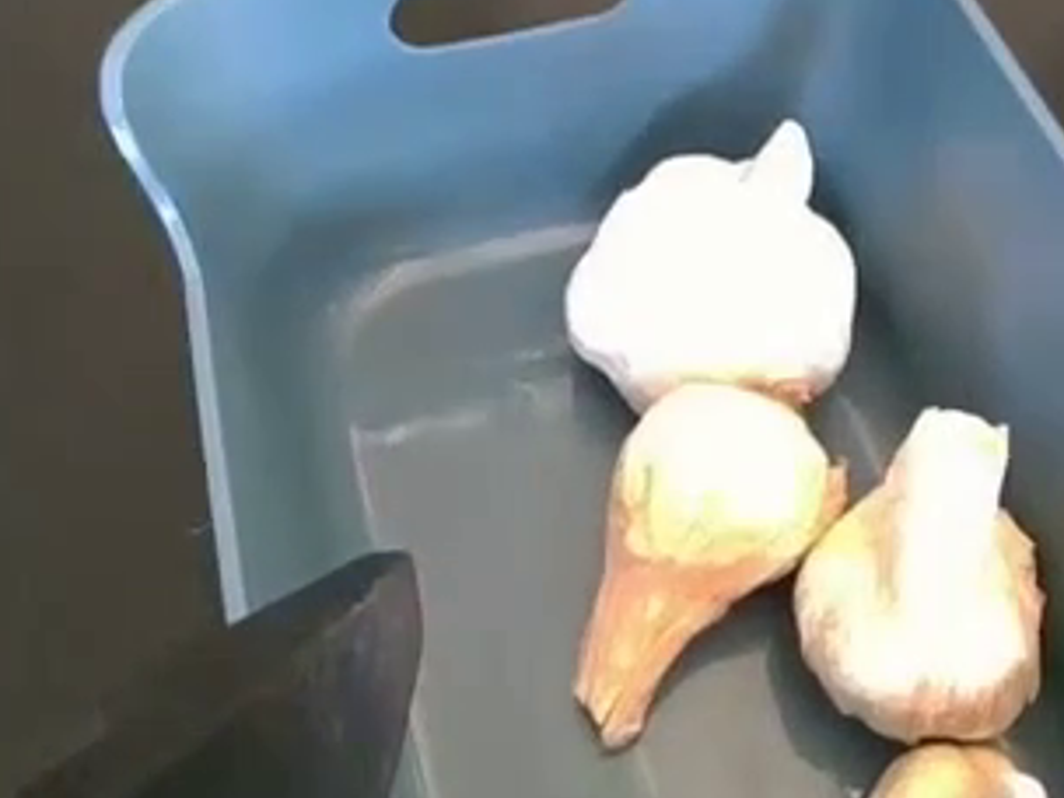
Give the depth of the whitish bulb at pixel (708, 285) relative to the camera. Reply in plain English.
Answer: The range from the camera to the whitish bulb at pixel (708, 285) is 21.4 cm.
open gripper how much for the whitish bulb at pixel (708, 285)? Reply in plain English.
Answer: For the whitish bulb at pixel (708, 285), the width is 5.8 cm.
